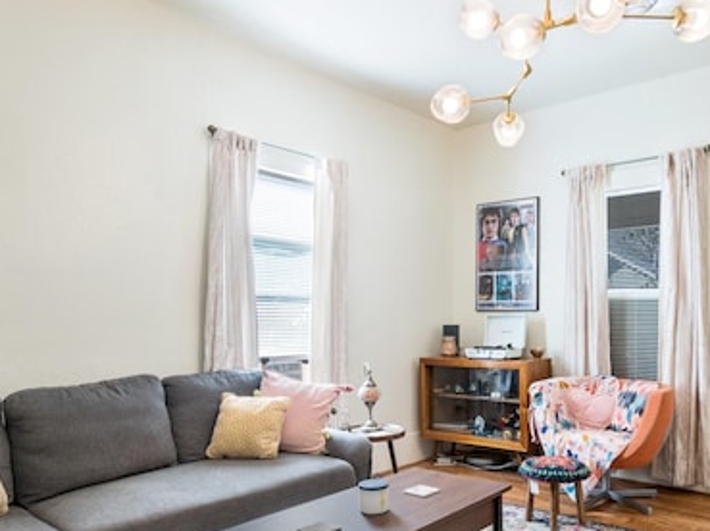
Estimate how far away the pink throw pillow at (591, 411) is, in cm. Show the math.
Edges: (561, 401), (616, 401)
Actual size ≈ 37.2 cm
Size in the image = 616 - 561 = 55 px
Focal length ≈ 600 px
Depth = focal length * actual size / size in the image = 600 * 37.2 / 55 = 405.8 cm
